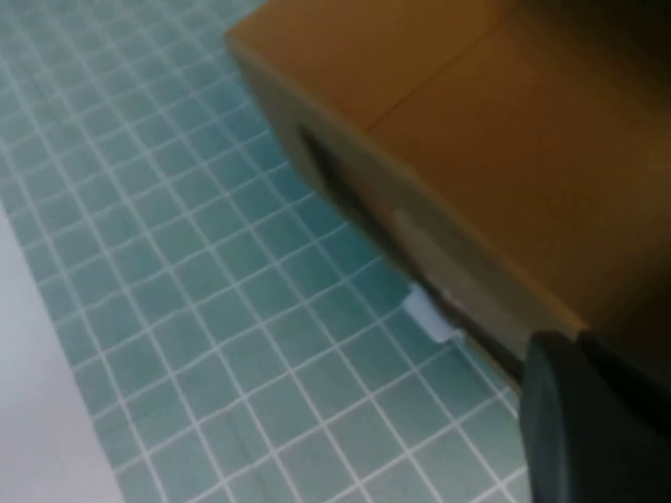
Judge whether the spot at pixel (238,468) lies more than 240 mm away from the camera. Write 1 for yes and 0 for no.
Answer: 1
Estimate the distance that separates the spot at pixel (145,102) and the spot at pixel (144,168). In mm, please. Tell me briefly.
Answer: Looks like 90 mm.
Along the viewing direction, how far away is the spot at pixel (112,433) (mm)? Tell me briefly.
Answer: Maybe 460 mm.
